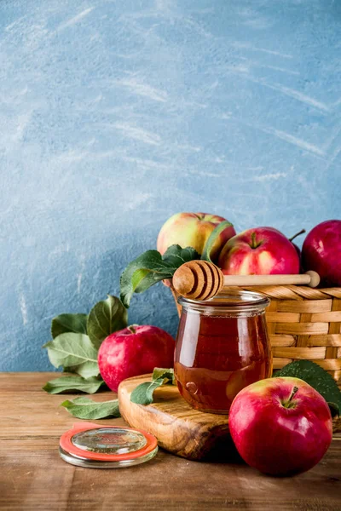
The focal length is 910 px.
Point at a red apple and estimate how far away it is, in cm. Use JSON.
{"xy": [280, 426], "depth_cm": 63.2}
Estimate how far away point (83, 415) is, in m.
0.770
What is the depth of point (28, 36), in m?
0.929
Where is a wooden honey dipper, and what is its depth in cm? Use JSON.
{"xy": [215, 280], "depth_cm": 67.0}
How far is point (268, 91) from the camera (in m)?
0.953
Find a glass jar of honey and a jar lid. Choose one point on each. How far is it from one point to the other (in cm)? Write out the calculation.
Glass jar of honey: at (221, 348), depth ≈ 69.3 cm
Jar lid: at (106, 446), depth ≈ 67.5 cm
Difference across the image ≈ 11.1 cm
Depth difference = 69.3 − 67.5 = 1.8 cm
Straight-line distance = √(difference across the image² + depth difference²) = √(11.1² + 1.8²) = 11.2 cm
